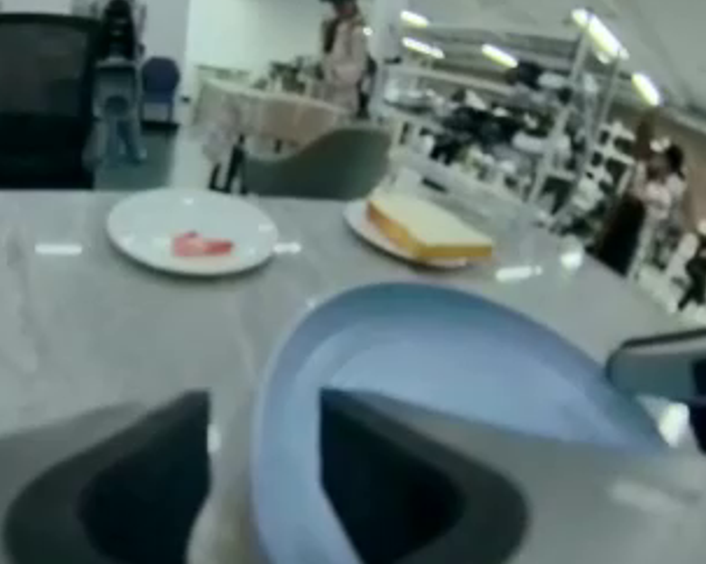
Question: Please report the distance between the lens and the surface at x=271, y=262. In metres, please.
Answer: 0.3

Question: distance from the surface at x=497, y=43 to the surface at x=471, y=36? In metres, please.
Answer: 0.2

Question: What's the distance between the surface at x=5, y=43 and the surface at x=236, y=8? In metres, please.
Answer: 5.2

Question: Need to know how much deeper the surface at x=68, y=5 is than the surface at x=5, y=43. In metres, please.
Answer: 1.3

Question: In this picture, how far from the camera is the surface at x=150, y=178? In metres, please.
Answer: 2.1

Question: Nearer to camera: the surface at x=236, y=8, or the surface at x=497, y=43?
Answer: surface at x=497, y=43

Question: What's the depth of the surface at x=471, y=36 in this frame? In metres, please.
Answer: 2.5

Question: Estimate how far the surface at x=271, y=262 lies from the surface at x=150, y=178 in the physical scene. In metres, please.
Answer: 2.4

